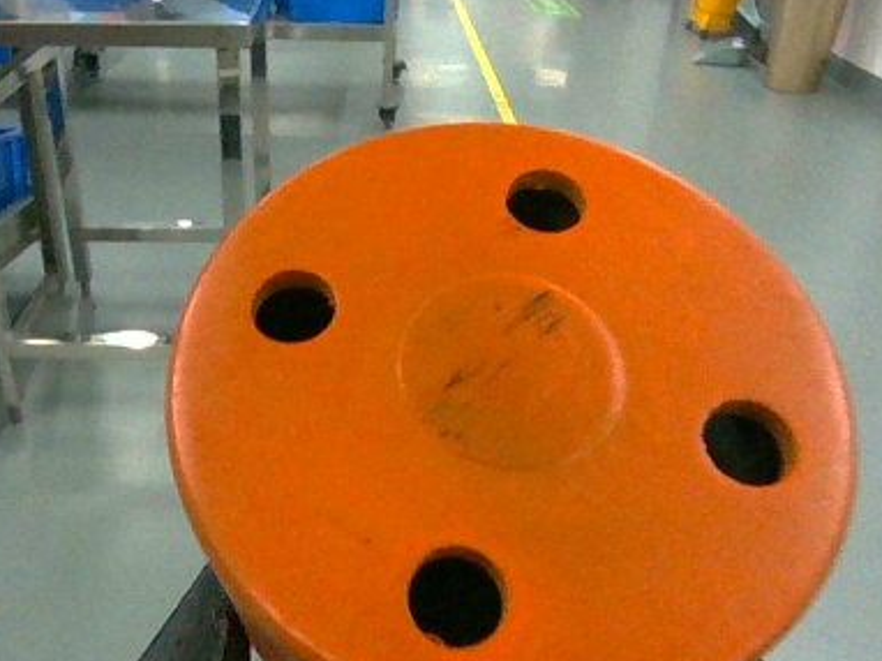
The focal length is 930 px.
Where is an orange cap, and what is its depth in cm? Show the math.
Pixel: (518, 414)
Edges: (172, 429), (850, 429)
Span in the image = 850 − 172 = 678 px
Real span ≈ 4.7 cm
Depth = focal length × real span ÷ span in the image = 930 × 4.7 ÷ 678 = 6.4 cm
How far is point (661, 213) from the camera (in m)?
0.068
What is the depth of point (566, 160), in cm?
7.0
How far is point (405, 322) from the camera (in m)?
0.065
